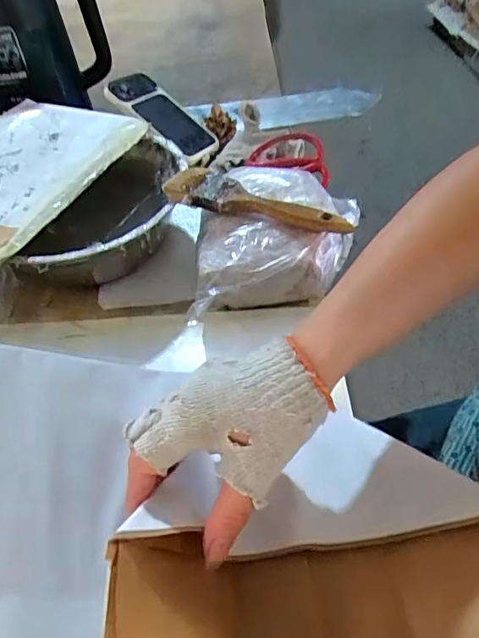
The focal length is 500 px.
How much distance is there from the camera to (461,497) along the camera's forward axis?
1.051 feet

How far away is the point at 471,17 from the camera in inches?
90.25

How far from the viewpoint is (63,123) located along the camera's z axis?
56.2cm

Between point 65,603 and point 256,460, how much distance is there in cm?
14.1

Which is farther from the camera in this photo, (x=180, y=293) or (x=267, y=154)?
(x=267, y=154)

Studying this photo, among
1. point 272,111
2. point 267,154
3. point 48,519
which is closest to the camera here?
point 48,519

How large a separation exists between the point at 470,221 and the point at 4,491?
0.332 meters

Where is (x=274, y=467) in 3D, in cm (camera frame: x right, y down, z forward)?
(1.9, 8.0, 26.8)

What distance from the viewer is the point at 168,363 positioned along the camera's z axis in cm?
43.8

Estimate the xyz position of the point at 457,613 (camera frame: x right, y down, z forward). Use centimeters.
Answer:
(12.7, 17.3, 29.1)

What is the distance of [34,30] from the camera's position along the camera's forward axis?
64.5 cm

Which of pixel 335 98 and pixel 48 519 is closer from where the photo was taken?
pixel 48 519

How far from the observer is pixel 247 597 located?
29.8 centimetres

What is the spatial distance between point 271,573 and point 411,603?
3.35 inches

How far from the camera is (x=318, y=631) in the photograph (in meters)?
0.292

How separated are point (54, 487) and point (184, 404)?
115 millimetres

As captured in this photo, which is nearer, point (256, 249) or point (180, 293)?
point (256, 249)

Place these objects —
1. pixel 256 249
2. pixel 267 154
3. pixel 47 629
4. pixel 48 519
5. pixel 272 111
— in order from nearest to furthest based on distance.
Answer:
pixel 47 629 → pixel 48 519 → pixel 256 249 → pixel 267 154 → pixel 272 111

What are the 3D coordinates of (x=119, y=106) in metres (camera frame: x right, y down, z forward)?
(-0.146, -0.260, 0.606)

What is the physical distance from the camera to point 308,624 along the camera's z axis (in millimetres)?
294

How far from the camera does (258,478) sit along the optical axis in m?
0.267

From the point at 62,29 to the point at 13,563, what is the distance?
631mm

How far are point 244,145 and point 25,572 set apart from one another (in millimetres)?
514
